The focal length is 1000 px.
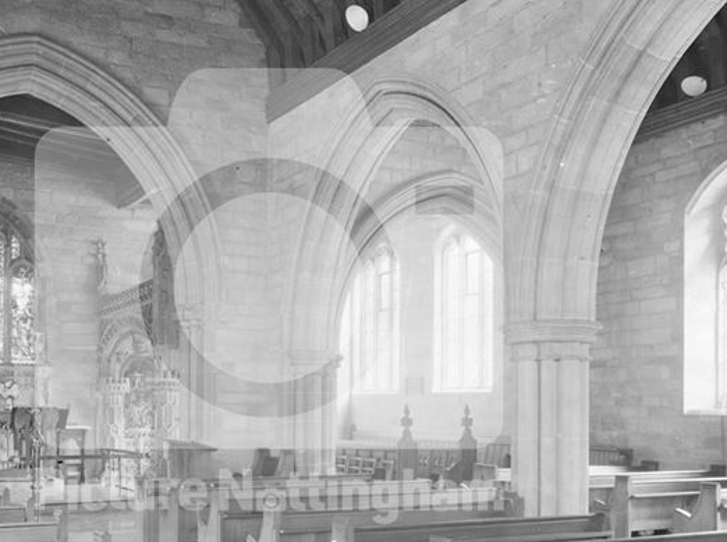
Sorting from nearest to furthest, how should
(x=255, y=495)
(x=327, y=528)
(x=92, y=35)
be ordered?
(x=327, y=528), (x=255, y=495), (x=92, y=35)

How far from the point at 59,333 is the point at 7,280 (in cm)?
119

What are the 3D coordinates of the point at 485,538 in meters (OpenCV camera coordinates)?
(0.66, 1.46, 5.53)

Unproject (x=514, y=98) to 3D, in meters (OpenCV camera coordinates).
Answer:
(1.14, -1.31, 7.81)

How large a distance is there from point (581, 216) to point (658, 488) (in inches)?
87.6

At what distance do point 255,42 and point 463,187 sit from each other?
334 centimetres

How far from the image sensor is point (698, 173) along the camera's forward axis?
34.5ft

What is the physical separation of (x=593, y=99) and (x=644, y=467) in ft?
15.3

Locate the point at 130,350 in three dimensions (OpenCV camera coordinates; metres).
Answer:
(-3.83, 1.30, 16.17)

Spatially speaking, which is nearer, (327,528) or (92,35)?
(327,528)

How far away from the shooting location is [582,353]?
7580 mm

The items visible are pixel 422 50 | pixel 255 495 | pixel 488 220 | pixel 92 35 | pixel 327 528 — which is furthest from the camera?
pixel 488 220

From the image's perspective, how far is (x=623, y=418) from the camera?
36.8 ft

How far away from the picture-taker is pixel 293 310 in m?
11.4

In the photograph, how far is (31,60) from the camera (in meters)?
10.5

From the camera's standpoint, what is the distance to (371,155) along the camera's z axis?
10.3m

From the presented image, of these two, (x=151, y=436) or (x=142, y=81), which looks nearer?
(x=142, y=81)

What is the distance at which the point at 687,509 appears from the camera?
24.6 feet

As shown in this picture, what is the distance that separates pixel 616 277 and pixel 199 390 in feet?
15.9

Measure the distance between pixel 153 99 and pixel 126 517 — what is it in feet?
15.0

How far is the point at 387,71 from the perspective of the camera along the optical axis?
9409 mm

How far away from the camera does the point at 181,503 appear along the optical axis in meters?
7.56

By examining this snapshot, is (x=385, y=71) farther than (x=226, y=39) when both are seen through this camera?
No
